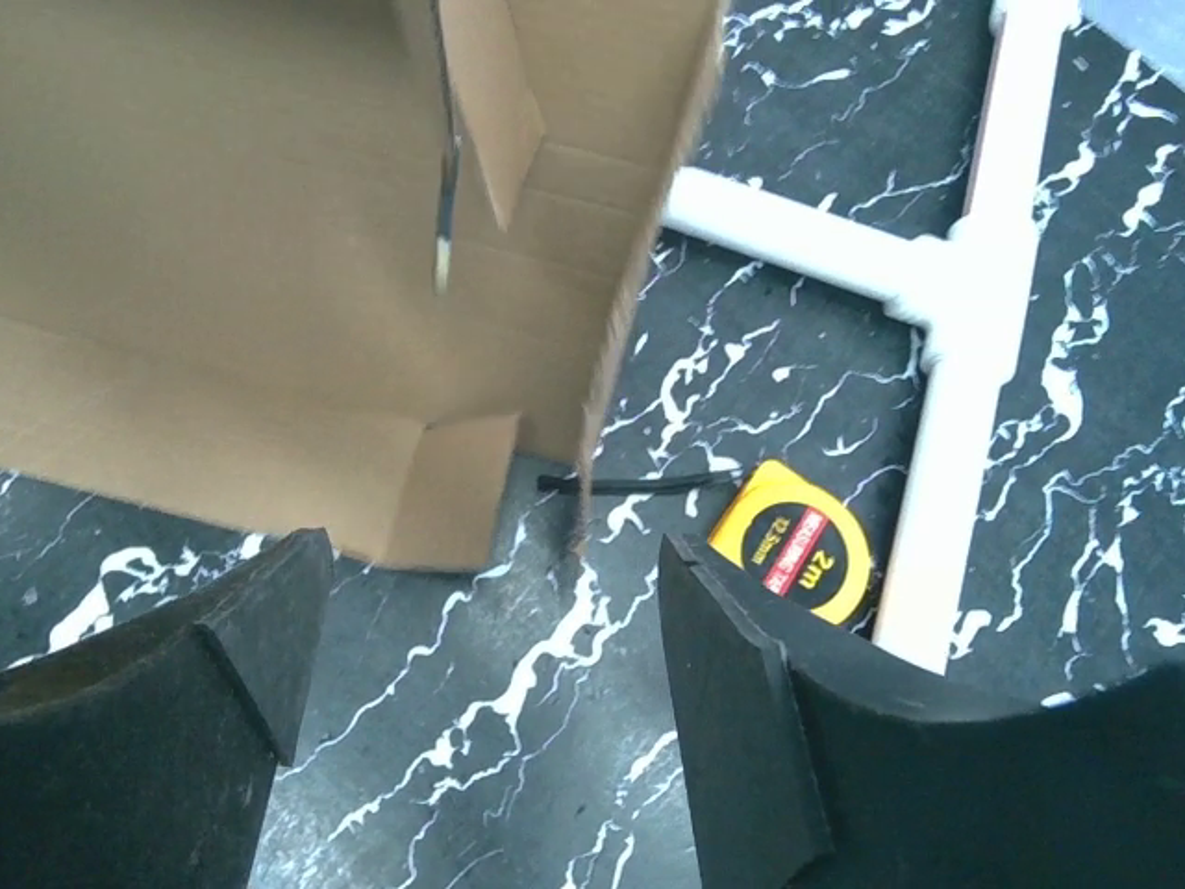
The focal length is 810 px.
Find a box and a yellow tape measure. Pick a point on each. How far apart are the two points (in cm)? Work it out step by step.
Box: pixel (69, 315), depth ≈ 30.8 cm
Yellow tape measure: pixel (787, 536), depth ≈ 29.4 cm
Gap in the image plane ≈ 28.5 cm
Depth gap = 30.8 - 29.4 = 1.4 cm
Distance = sqrt(gap in the image plane^2 + depth gap^2) = sqrt(28.5^2 + 1.4^2) = 28.5 cm
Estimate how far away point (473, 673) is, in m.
0.296
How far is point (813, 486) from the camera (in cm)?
30.9
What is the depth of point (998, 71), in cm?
35.6
